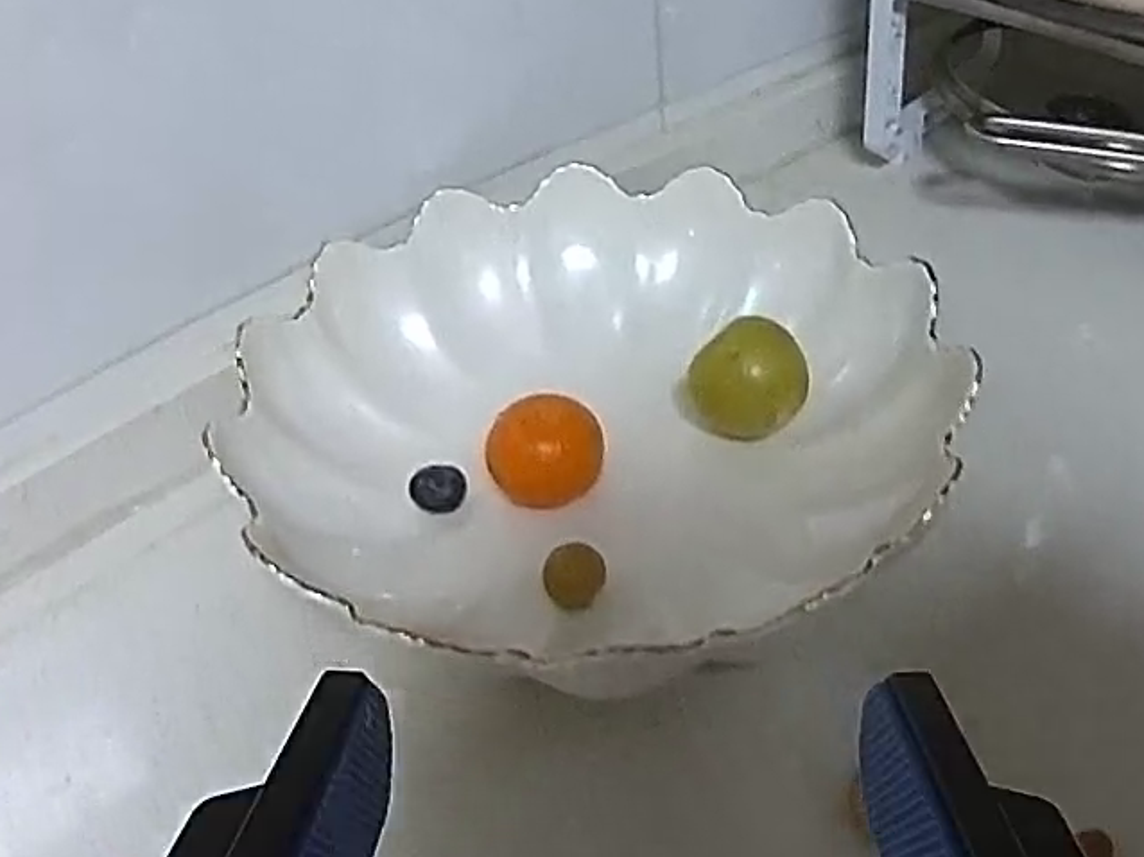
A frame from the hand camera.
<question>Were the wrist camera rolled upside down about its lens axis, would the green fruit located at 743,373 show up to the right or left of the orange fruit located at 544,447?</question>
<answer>left</answer>
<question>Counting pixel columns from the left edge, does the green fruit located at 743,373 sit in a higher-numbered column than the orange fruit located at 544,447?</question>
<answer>yes</answer>
